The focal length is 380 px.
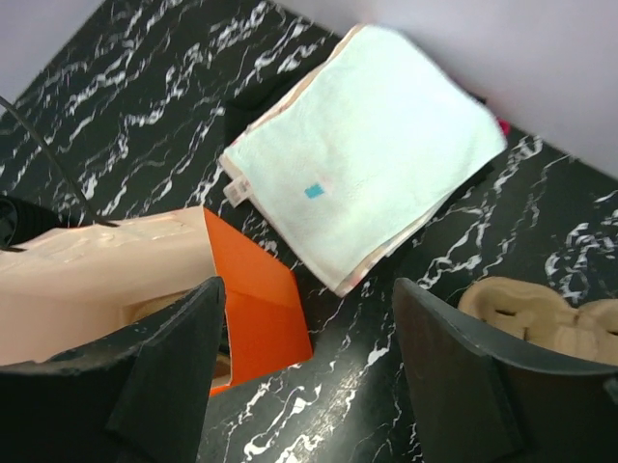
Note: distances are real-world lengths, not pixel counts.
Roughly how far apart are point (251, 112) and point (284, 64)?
10.5cm

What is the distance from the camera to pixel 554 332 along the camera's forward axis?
1.216ft

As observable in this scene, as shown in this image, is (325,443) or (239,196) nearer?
(325,443)

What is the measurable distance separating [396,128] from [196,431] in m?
0.410

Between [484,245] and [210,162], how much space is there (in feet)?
1.272

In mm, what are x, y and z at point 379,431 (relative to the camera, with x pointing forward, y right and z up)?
(430, 77, -224)

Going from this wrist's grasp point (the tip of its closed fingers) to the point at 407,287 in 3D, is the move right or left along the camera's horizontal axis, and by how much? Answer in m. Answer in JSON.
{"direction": "right", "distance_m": 0.034}

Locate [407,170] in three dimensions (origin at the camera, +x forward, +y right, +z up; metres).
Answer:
(0.443, 0.110, 0.077)

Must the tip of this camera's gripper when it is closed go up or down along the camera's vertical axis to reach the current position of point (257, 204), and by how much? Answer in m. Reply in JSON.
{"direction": "up", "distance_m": 0.060}

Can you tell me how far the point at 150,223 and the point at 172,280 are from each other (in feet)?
0.526

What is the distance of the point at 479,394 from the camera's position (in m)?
0.072

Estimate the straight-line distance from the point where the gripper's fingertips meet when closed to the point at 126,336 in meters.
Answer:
0.074

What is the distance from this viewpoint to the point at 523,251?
1.482 ft

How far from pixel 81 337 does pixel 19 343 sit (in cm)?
7.2

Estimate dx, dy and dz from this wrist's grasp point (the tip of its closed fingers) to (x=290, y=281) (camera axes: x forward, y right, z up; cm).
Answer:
(29.8, -2.5, -3.4)

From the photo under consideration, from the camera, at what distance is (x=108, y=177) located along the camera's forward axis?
0.570 m

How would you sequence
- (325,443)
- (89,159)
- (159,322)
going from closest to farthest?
(159,322), (325,443), (89,159)

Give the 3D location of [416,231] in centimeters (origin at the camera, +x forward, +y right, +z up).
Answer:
(43.9, 12.0, 0.5)

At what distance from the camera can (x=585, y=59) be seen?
351 mm

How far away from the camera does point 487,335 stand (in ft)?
0.290

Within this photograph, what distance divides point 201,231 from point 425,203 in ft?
0.856

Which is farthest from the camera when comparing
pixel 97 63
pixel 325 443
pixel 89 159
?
pixel 97 63

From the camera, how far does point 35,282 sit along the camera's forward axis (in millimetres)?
312

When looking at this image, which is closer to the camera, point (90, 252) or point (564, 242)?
point (90, 252)

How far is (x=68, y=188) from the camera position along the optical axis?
0.577 m

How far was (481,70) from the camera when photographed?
1.463 ft
